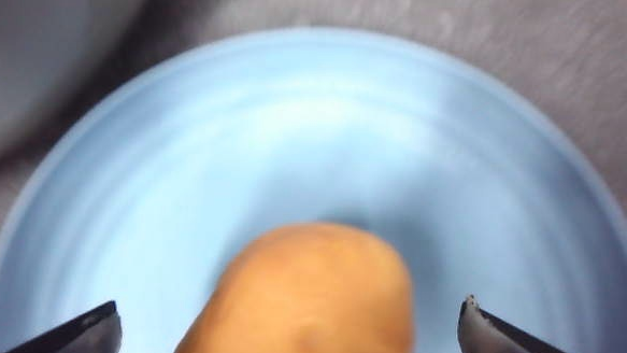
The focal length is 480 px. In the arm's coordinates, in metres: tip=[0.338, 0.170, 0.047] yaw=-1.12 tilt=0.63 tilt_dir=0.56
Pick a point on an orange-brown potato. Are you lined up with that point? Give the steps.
Orange-brown potato: pixel (296, 349)
Going straight down, the gripper lands at: (291, 314)
Gap right in the image ≈ 0.002 m
Gap up in the image ≈ -0.009 m
Image right, in the arm's axes = (cos(yaw), sin(yaw)) = (cos(-1.12), sin(-1.12)) = (0.436, -0.900)
Image up, in the arm's axes = (-sin(yaw), cos(yaw)) = (0.900, 0.436)
Move = gap right · image right + gap up · image up = 0.002 · (0.436, -0.900) + (-0.009) · (0.900, 0.436) = (-0.007, -0.006) m
New position = tip + move = (0.338, 0.170) + (-0.007, -0.006) = (0.331, 0.164) m
Length of the move = √((-0.007)² + (-0.006)²) = 0.009 m
Lined up (within 0.02 m)? 0.009 < 0.02, so yes
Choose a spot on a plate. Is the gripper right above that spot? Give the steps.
Plate: pixel (253, 133)
Going straight down, the gripper lands at: (291, 314)
Gap right in the image ≈ -0.017 m
Gap up in the image ≈ 0.067 m
Image right, in the arm's axes = (cos(yaw), sin(yaw)) = (cos(-1.12), sin(-1.12)) = (0.436, -0.900)
Image up, in the arm's axes = (-sin(yaw), cos(yaw)) = (0.900, 0.436)
Move = gap right · image right + gap up · image up = -0.017 · (0.436, -0.900) + 0.067 · (0.900, 0.436) = (0.053, 0.045) m
New position = tip + move = (0.338, 0.170) + (0.053, 0.045) = (0.391, 0.215) m
Length of the move = √(0.053² + 0.045²) = 0.070 m
Lined up (within 0.02 m)? 0.070 ≥ 0.02, so no
